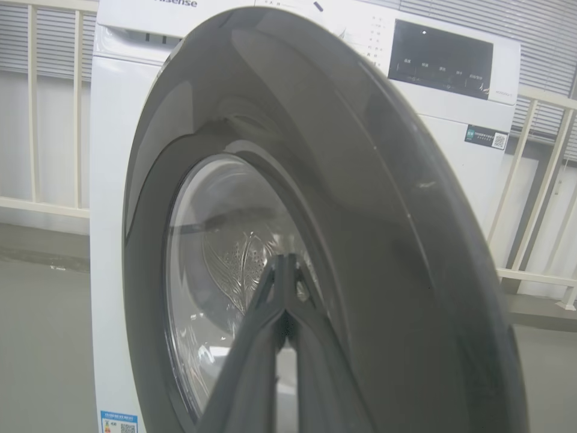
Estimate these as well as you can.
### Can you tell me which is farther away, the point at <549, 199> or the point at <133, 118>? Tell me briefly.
The point at <549, 199>, by depth.

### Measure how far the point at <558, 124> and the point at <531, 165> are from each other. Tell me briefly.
Approximately 19 centimetres.

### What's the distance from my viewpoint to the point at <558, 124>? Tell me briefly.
126 centimetres from the camera.

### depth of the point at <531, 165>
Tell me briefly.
Around 135 centimetres.

